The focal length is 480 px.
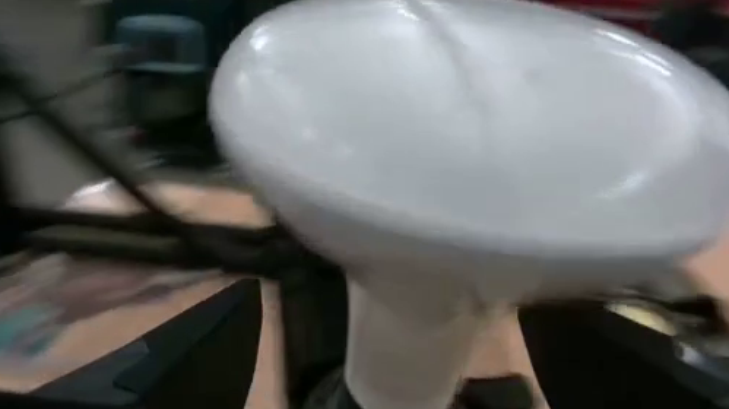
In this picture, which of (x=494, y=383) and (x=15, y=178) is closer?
(x=494, y=383)

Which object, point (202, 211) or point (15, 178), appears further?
point (202, 211)

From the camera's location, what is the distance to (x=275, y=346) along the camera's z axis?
0.435m

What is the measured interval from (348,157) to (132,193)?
0.461 meters

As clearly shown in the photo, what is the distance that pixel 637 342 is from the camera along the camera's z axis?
0.075 m

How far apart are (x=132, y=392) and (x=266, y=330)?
413 mm

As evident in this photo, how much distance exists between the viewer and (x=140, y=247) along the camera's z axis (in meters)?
0.517

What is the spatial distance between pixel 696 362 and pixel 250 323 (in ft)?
0.248

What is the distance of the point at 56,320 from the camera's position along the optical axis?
422 millimetres

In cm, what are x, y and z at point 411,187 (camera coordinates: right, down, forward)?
(0.7, -0.3, 7.4)

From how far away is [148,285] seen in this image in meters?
0.479

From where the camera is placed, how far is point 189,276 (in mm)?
496

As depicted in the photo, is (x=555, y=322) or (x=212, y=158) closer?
(x=555, y=322)

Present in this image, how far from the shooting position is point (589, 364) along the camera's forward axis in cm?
8.2

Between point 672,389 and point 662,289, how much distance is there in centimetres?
56.0

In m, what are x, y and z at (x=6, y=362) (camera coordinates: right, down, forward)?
(-0.302, 0.133, 0.382)

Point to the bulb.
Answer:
(493, 140)

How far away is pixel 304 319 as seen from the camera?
0.764 ft
